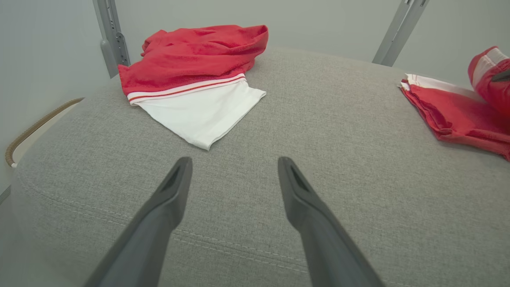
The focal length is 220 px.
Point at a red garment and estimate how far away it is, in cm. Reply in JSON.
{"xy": [190, 55], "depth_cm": 30.2}
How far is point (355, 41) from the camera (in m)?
0.718
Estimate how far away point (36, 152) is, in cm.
23.8
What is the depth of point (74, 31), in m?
0.617
